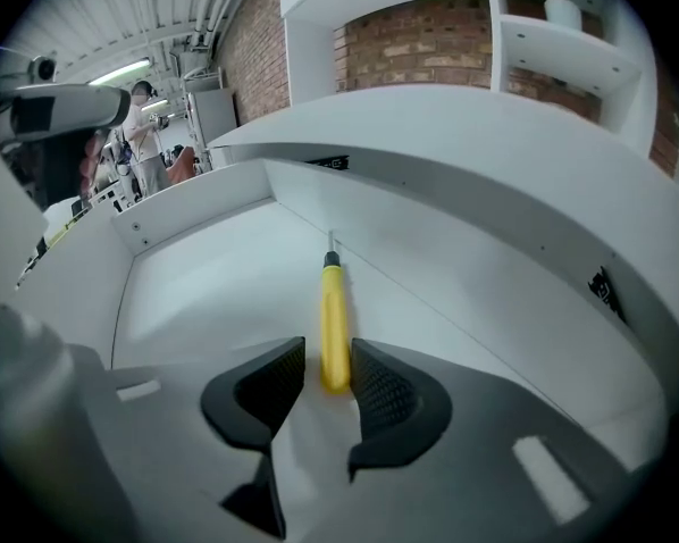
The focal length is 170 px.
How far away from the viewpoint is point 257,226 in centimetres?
23.4

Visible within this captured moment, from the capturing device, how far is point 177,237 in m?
0.217

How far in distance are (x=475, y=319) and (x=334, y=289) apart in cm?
11.1

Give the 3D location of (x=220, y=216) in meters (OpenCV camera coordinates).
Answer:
(-0.212, -0.096, 0.259)

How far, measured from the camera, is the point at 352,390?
107 mm

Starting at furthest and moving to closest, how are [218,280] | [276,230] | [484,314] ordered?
1. [276,230]
2. [218,280]
3. [484,314]

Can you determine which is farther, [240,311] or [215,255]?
[215,255]

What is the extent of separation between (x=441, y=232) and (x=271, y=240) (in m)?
0.189

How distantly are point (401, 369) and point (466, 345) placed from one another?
92mm

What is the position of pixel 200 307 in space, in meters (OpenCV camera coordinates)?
(-0.135, 0.037, 0.139)

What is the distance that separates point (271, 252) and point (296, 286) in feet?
0.209

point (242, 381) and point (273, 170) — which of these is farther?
point (273, 170)

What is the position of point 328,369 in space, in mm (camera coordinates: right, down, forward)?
(-7, 64, 105)

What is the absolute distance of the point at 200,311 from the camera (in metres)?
0.136

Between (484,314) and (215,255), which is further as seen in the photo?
(215,255)

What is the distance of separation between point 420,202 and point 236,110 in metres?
2.757

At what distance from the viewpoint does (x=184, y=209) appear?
21.4 centimetres

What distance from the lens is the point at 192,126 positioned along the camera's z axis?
1.189 meters

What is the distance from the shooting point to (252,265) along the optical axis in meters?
0.179

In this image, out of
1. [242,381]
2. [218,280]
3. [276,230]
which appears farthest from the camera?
[276,230]

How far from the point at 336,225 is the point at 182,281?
19.6 centimetres

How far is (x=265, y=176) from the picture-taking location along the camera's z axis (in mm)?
278

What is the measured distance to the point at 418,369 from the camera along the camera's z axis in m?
0.066
